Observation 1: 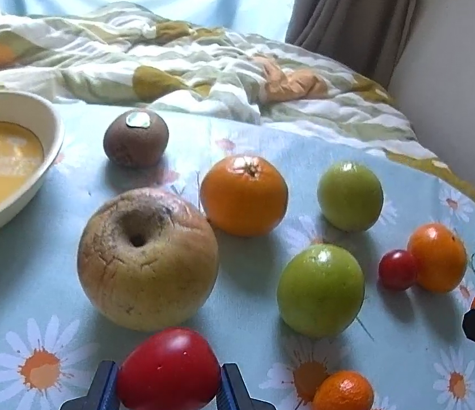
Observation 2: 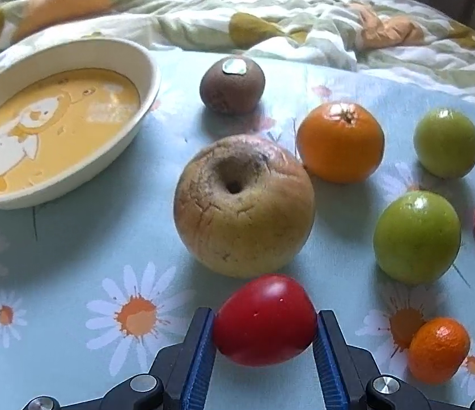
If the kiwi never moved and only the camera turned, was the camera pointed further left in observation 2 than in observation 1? Yes
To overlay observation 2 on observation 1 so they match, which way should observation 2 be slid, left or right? Left
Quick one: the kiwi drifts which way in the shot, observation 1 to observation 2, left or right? Right
